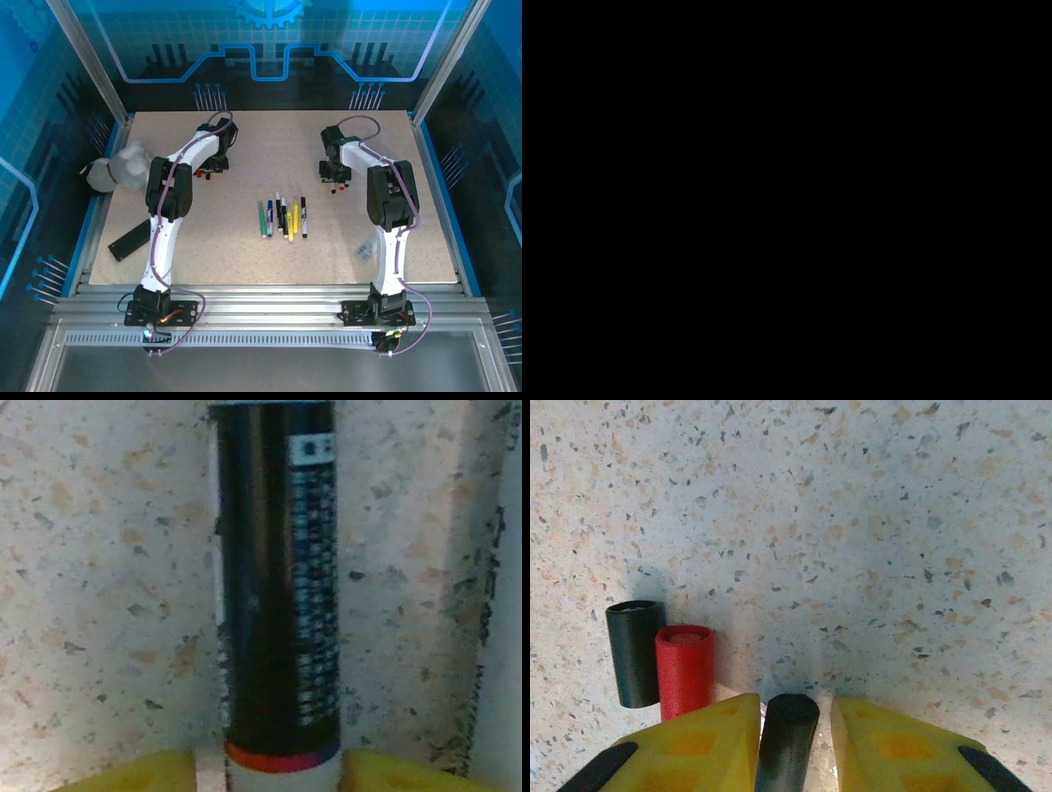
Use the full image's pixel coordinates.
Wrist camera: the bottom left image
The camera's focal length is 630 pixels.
(1) how far to the uncapped black marker located at 264,591 from gripper tips in each direction
1: 0 centimeters left, then 4 centimeters up, then 1 centimeter back
2: 0 centimeters left, then 4 centimeters down, then 1 centimeter back
Solution: 1
